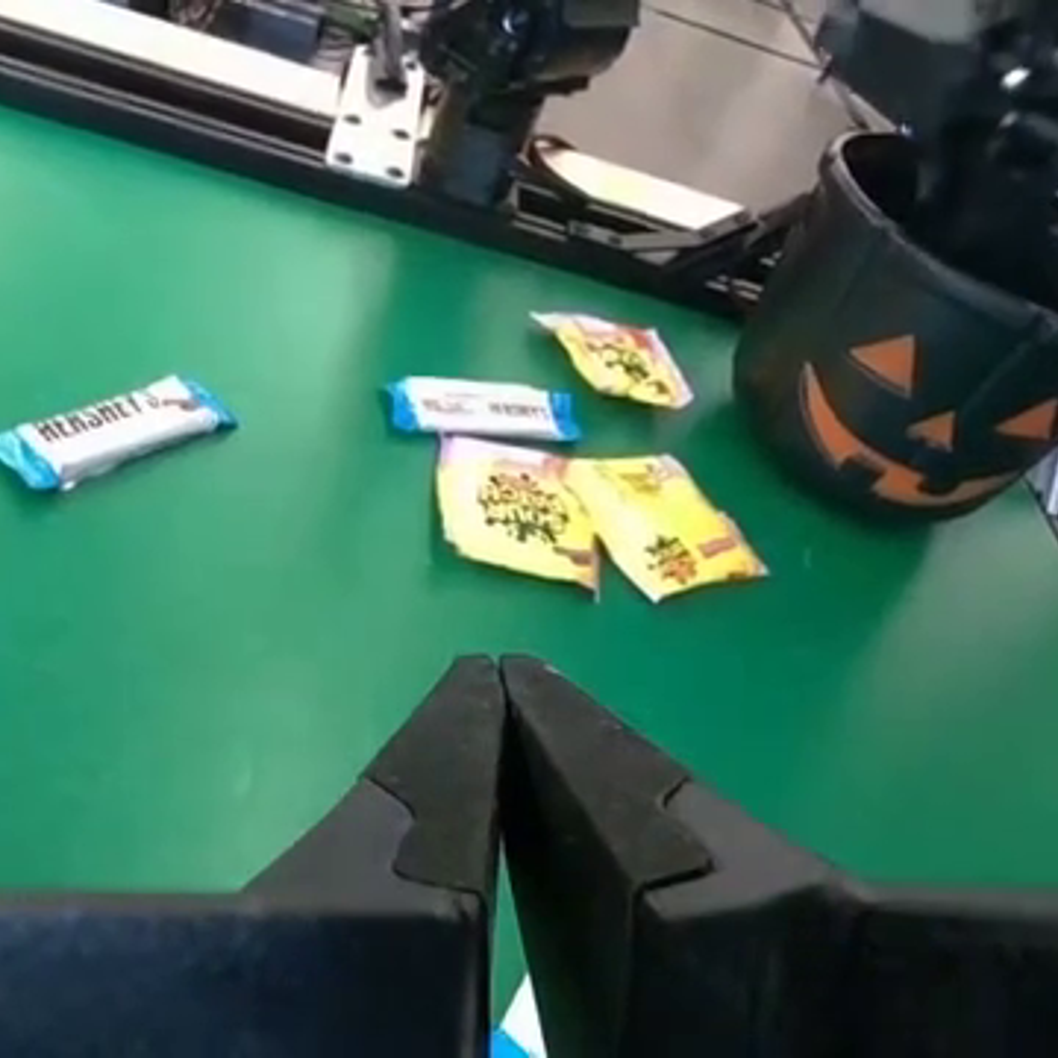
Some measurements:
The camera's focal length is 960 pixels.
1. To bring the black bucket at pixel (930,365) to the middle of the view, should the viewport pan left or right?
right
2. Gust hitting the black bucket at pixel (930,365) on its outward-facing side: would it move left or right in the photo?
left
